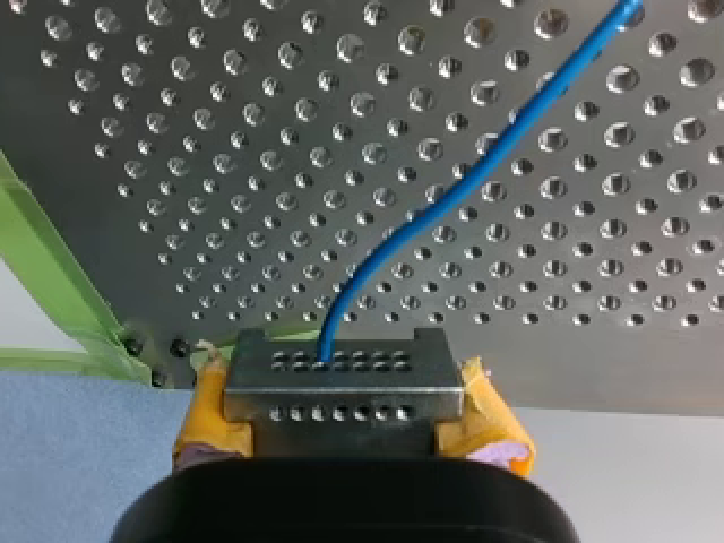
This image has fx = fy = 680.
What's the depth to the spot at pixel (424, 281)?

Maybe 29.4 cm.

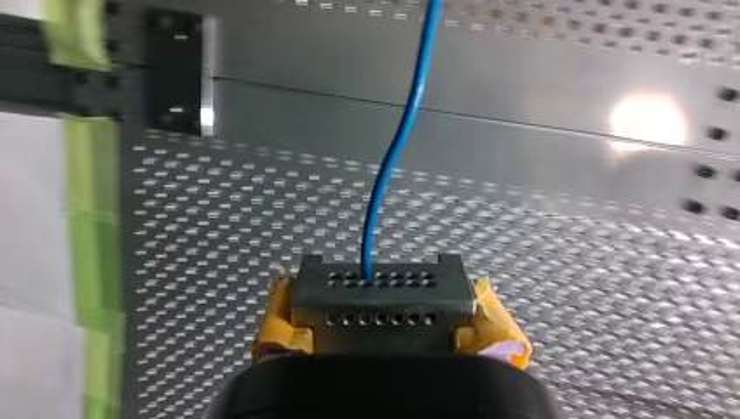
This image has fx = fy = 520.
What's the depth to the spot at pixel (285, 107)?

Maybe 44.9 cm.

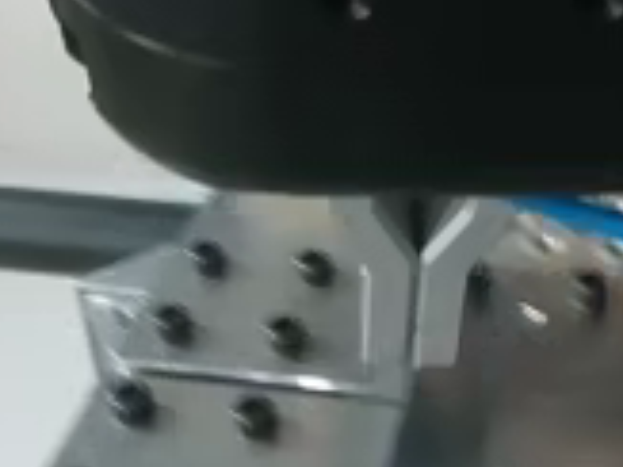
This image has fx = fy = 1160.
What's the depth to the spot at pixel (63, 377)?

Maybe 137.2 cm.

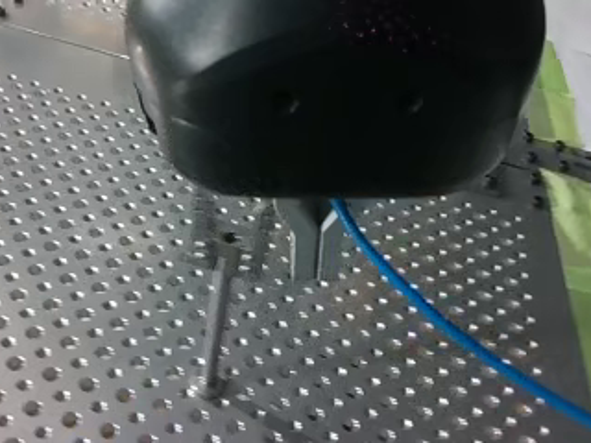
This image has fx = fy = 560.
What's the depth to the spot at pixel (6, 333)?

Maybe 30.2 cm.

